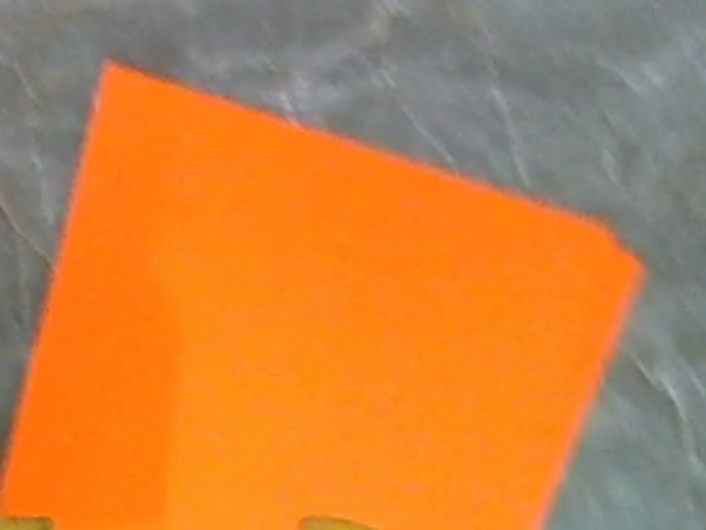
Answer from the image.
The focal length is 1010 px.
Give me the depth of the spot at column 99, row 396.
Close to 7.7 inches.
Depth reading at the spot at column 389, row 177?
Roughly 6.7 inches.
Along the camera's optical axis, how much farther is the spot at column 146, row 396 than the spot at column 627, row 414?
1.2 inches behind.
Is it more than 5 inches from the camera to the spot at column 329, row 438?
Yes
i need the depth for the spot at column 471, row 184
I'd say 6.5 inches.
